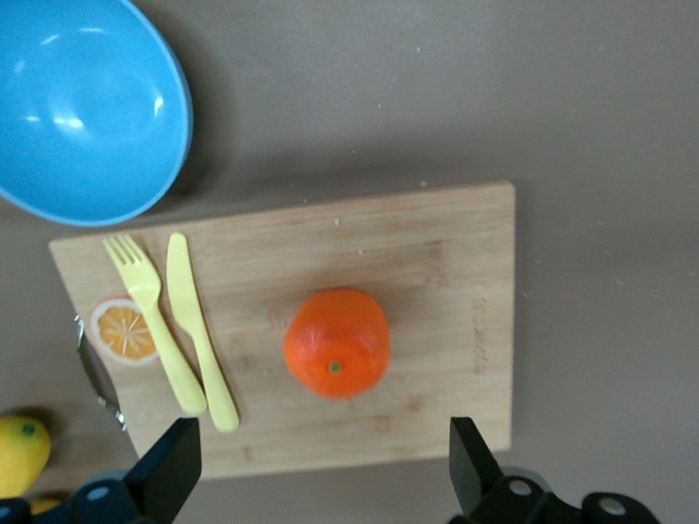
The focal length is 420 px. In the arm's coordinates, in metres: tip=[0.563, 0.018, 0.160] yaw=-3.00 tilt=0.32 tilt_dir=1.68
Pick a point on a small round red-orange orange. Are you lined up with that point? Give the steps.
Small round red-orange orange: at (336, 342)
Spot straight below the gripper: (339, 266)
Gap right in the picture ≈ -0.001 m
Gap up in the picture ≈ -0.027 m
Picture right, in the arm's axes = (cos(yaw), sin(yaw)) = (cos(-3.00), sin(-3.00)) = (-0.990, -0.141)
Picture up, in the arm's axes = (-sin(yaw), cos(yaw)) = (0.141, -0.990)
Move = gap right · picture right + gap up · picture up = -0.001 · (-0.990, -0.141) + (-0.027) · (0.141, -0.990) = (-0.003, 0.027) m
Target = tip + move = (0.563, 0.018) + (-0.003, 0.027) = (0.560, 0.045) m
Length of the move = √((-0.003)² + 0.027²) = 0.027 m
Lined up (within 0.02 m)? 0.027 ≥ 0.02, so no
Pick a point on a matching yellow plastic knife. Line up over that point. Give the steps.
Matching yellow plastic knife: at (200, 331)
Spot straight below the gripper: (339, 266)
Gap right in the picture ≈ -0.108 m
Gap up in the picture ≈ -0.048 m
Picture right, in the arm's axes = (cos(yaw), sin(yaw)) = (cos(-3.00), sin(-3.00)) = (-0.990, -0.141)
Picture up, in the arm's axes = (-sin(yaw), cos(yaw)) = (0.141, -0.990)
Move = gap right · picture right + gap up · picture up = -0.108 · (-0.990, -0.141) + (-0.048) · (0.141, -0.990) = (0.100, 0.063) m
Target = tip + move = (0.563, 0.018) + (0.100, 0.063) = (0.663, 0.081) m
Length of the move = √(0.100² + 0.063²) = 0.118 m
Lined up to begin with (within 0.02 m)? 0.118 ≥ 0.02, so no
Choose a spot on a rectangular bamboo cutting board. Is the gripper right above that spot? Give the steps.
Rectangular bamboo cutting board: at (437, 273)
Spot straight below the gripper: (339, 266)
Gap right in the picture ≈ 0.071 m
Gap up in the picture ≈ -0.007 m
Picture right, in the arm's axes = (cos(yaw), sin(yaw)) = (cos(-3.00), sin(-3.00)) = (-0.990, -0.141)
Picture up, in the arm's axes = (-sin(yaw), cos(yaw)) = (0.141, -0.990)
Move = gap right · picture right + gap up · picture up = 0.071 · (-0.990, -0.141) + (-0.007) · (0.141, -0.990) = (-0.071, -0.003) m
Target = tip + move = (0.563, 0.018) + (-0.071, -0.003) = (0.492, 0.015) m
Length of the move = √((-0.071)² + (-0.003)²) = 0.071 m
Lined up (within 0.02 m)? 0.071 ≥ 0.02, so no
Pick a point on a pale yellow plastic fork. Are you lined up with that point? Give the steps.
Pale yellow plastic fork: at (151, 322)
Spot straight below the gripper: (339, 266)
Gap right in the picture ≈ -0.143 m
Gap up in the picture ≈ -0.038 m
Picture right, in the arm's axes = (cos(yaw), sin(yaw)) = (cos(-3.00), sin(-3.00)) = (-0.990, -0.141)
Picture up, in the arm's axes = (-sin(yaw), cos(yaw)) = (0.141, -0.990)
Move = gap right · picture right + gap up · picture up = -0.143 · (-0.990, -0.141) + (-0.038) · (0.141, -0.990) = (0.136, 0.058) m
Target = tip + move = (0.563, 0.018) + (0.136, 0.058) = (0.699, 0.076) m
Length of the move = √(0.136² + 0.058²) = 0.148 m
Lined up (within 0.02 m)? 0.148 ≥ 0.02, so no
